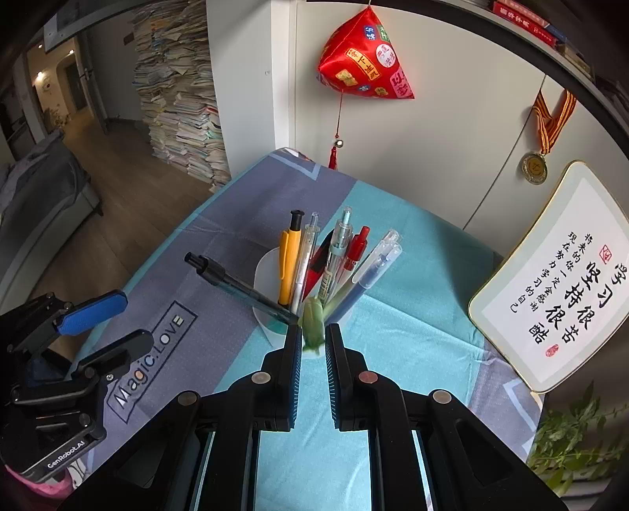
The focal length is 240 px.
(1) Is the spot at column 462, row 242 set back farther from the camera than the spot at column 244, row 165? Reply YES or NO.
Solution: NO
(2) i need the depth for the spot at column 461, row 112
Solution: About 33.5 centimeters
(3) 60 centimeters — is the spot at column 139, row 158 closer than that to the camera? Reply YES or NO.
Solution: NO
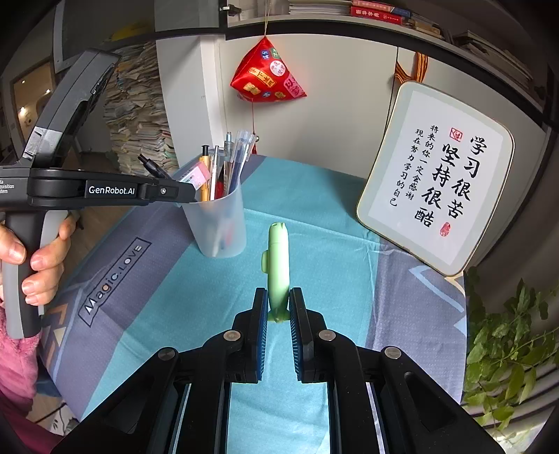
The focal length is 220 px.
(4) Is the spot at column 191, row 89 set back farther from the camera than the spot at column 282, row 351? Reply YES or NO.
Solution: YES
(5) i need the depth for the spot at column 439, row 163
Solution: About 21.8 centimeters
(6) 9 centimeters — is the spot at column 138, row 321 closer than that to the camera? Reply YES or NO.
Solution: NO
